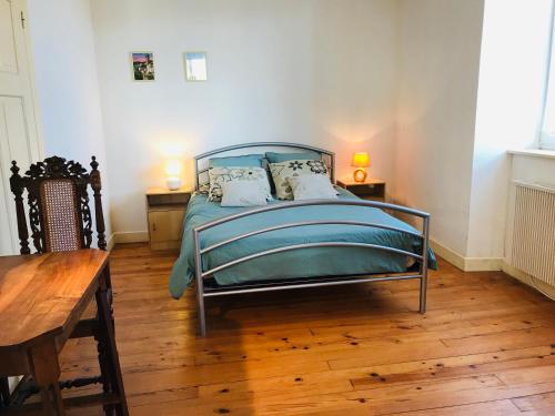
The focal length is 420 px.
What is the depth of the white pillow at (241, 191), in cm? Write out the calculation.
Edges: (222, 195), (266, 195)
True span ≈ 37.6 cm
Span in pixels = 266 − 222 = 44 px
Depth = focal length × true span / span in pixels = 420 × 37.6 / 44 = 358.9 cm
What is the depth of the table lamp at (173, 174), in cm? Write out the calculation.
Edges: (173, 158), (173, 190)
True span ≈ 31.7 cm
Span in pixels = 190 − 158 = 32 px
Depth = focal length × true span / span in pixels = 420 × 31.7 / 32 = 416.1 cm
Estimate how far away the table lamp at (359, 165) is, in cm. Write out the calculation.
Edges: (360, 152), (360, 183)
True span ≈ 32.1 cm
Span in pixels = 183 − 152 = 31 px
Depth = focal length × true span / span in pixels = 420 × 32.1 / 31 = 434.9 cm
